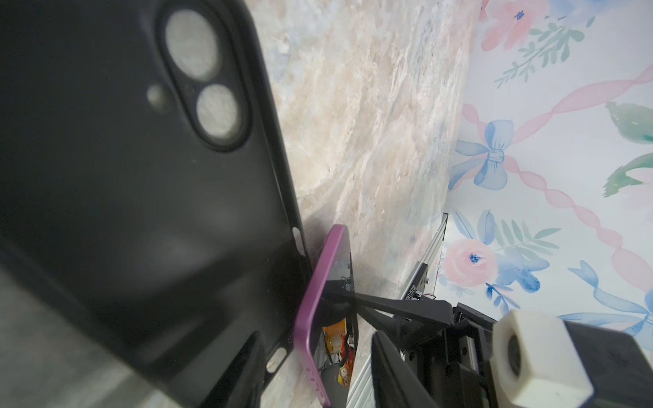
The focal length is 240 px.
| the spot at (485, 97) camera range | 0.51 metres |
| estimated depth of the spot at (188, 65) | 0.07 metres |
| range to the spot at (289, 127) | 0.11 metres |
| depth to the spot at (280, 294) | 0.13 metres |
